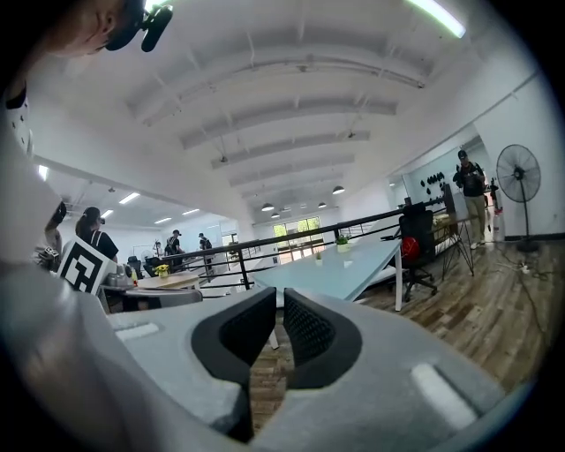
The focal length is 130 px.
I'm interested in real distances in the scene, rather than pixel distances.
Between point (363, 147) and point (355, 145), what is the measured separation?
48.7 cm

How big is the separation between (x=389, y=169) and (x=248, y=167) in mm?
4911

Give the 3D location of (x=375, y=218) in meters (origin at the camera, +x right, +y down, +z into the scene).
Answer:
(1.459, -0.073, 1.759)

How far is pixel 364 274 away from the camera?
601 millimetres

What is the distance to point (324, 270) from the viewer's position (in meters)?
0.830

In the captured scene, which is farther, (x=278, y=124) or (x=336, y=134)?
(x=336, y=134)

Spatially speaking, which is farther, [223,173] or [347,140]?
[223,173]

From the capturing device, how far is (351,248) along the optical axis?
1.245 m

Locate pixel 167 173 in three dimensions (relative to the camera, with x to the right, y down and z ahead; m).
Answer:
(-2.479, -1.109, 2.359)

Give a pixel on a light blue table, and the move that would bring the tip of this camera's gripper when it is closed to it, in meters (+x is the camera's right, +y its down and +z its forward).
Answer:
(340, 264), offset (0.438, 0.236, 0.761)

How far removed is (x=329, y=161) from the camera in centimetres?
519.9

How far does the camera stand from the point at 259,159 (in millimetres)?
4437

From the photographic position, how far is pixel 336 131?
3.577 m

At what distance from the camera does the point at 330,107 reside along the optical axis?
246.5 cm

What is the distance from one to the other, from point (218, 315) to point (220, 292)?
2.471 meters

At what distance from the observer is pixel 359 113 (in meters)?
2.501

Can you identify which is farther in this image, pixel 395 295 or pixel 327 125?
pixel 327 125

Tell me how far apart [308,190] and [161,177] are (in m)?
6.482
